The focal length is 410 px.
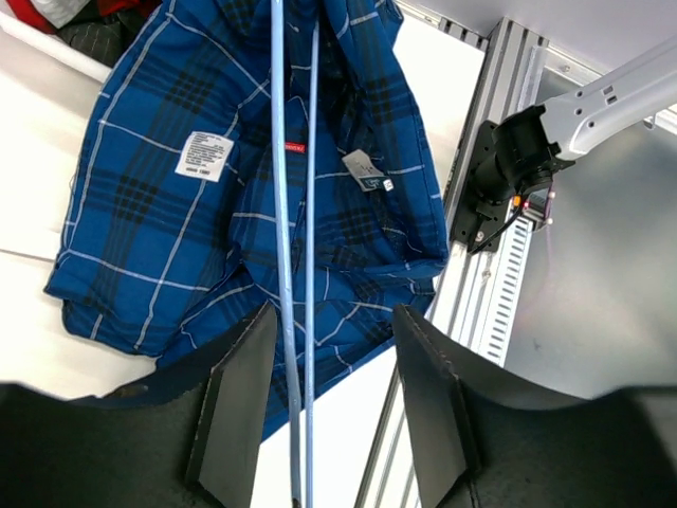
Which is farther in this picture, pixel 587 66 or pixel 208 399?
pixel 587 66

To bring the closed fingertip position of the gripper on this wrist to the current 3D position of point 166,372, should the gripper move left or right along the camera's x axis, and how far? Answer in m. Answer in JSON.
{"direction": "left", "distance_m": 0.034}

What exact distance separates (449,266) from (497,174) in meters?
0.133

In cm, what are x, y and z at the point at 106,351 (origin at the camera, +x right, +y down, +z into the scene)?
(-25.0, 10.0, 43.7)

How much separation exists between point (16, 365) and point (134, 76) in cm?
31.4

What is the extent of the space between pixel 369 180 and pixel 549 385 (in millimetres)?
369

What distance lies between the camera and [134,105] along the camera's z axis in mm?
381

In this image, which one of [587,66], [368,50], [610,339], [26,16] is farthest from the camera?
[587,66]

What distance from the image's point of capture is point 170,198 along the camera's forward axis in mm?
387

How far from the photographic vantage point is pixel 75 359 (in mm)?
429

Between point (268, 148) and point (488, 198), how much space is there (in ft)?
1.013

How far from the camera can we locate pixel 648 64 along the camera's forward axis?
1.219 ft

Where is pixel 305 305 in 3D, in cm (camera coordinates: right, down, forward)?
(-3.7, 5.0, 43.6)

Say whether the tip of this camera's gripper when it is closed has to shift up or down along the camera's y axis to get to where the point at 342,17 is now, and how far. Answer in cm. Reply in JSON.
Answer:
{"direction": "up", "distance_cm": 19.5}

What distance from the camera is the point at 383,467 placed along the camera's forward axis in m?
0.471

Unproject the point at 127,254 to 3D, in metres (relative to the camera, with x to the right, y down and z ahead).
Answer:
(-0.193, -0.003, 0.371)

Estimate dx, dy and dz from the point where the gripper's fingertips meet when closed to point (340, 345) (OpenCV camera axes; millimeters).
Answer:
(2, 83, 333)

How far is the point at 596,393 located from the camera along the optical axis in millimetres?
557

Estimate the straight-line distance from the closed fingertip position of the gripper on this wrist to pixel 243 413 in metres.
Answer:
0.058

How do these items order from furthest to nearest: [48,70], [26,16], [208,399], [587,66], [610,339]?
1. [587,66]
2. [610,339]
3. [48,70]
4. [26,16]
5. [208,399]

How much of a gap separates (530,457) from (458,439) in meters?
0.020

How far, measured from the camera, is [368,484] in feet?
1.519

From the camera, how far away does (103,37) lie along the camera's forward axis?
43.9 cm

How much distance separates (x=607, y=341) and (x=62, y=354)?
27.15 inches

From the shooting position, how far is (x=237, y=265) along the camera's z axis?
1.466 feet

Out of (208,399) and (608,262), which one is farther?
(608,262)
